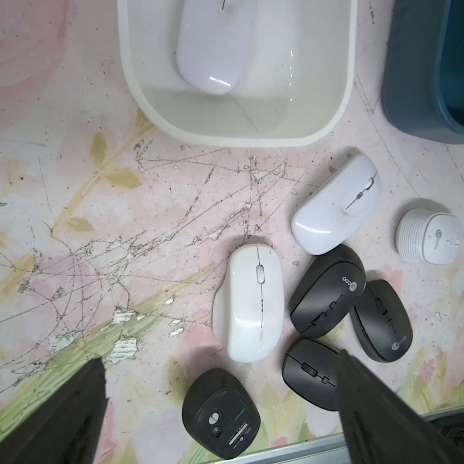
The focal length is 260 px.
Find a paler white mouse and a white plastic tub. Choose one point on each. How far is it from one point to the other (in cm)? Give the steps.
Paler white mouse: pixel (215, 34), depth ≈ 20.1 cm
White plastic tub: pixel (285, 105), depth ≈ 24.8 cm
Gap in the image plane ≈ 7.2 cm
Depth gap = 24.8 - 20.1 = 4.7 cm
Straight-line distance = √(gap in the image plane² + depth gap²) = √(7.2² + 4.7²) = 8.6 cm
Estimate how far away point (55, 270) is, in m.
0.214
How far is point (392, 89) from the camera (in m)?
0.263
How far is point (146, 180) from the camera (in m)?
0.225
